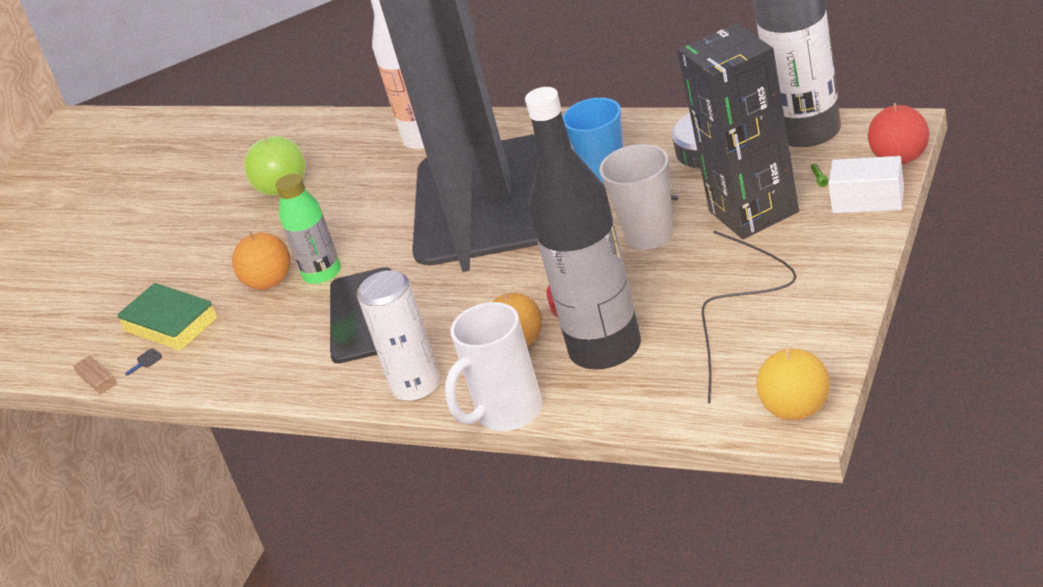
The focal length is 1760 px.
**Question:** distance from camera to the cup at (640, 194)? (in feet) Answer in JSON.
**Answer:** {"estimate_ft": 6.1}

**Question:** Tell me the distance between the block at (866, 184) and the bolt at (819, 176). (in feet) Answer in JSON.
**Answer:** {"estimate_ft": 0.3}

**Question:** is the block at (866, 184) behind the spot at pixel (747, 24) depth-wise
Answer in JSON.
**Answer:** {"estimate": false}

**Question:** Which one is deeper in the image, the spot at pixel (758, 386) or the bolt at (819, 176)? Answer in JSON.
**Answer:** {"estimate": "bolt at (819, 176)"}

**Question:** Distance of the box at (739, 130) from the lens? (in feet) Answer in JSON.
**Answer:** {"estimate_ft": 5.9}

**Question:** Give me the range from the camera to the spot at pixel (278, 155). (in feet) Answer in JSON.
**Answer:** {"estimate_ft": 6.9}

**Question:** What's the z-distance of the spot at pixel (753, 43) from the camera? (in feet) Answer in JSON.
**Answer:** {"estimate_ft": 5.9}

